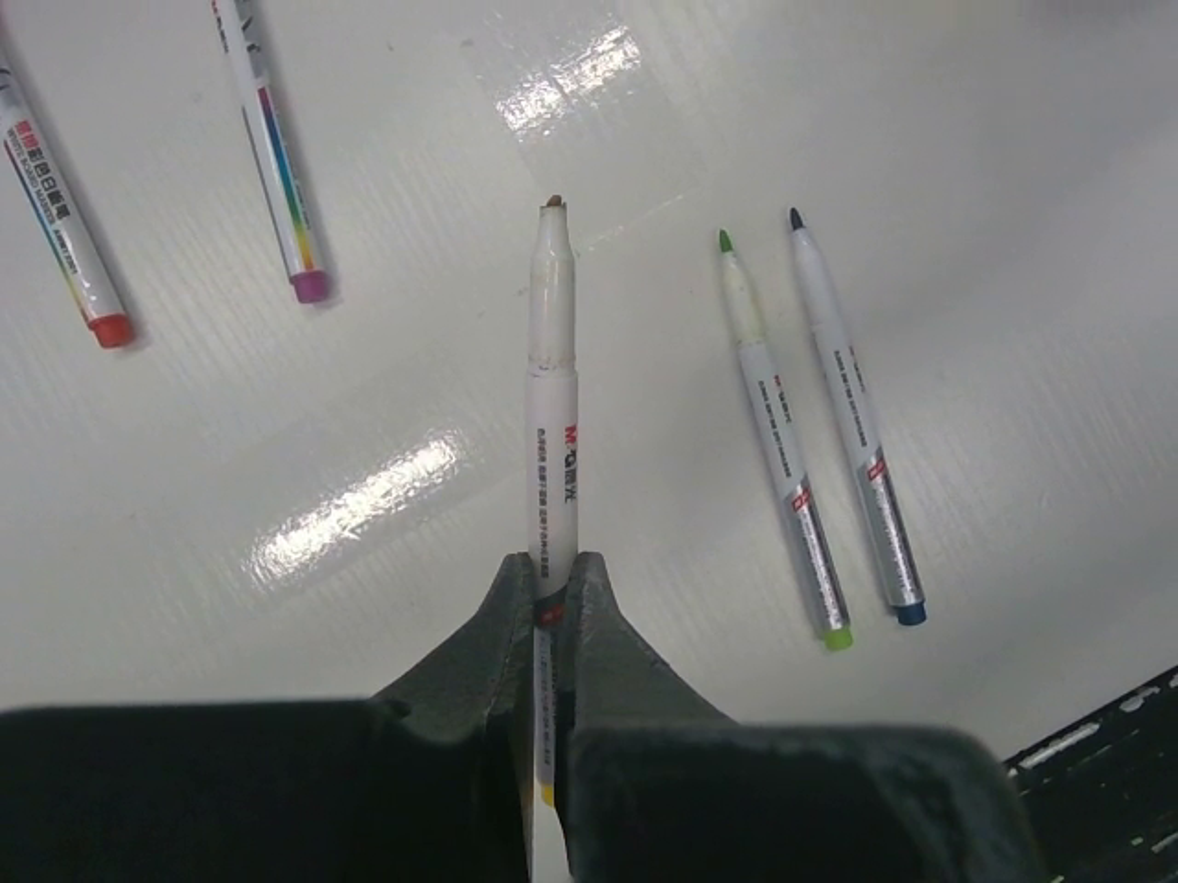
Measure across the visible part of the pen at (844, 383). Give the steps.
Physical span ~ 13.5 cm
Opposite edges: (796, 208), (912, 624)
Apparent span = sqrt((912 - 796)**2 + (624 - 208)**2) = 432 px
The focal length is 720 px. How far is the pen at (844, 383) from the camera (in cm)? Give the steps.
Distance = focal length * physical span / apparent span = 720 * 13.5 / 432 = 22.5 cm
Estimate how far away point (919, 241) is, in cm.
22.2
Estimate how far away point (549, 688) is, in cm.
11.6
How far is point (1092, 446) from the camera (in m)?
0.23
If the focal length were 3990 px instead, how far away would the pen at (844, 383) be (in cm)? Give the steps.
Distance = focal length * physical span / apparent span = 3990 * 13.5 / 432 = 124.7 cm
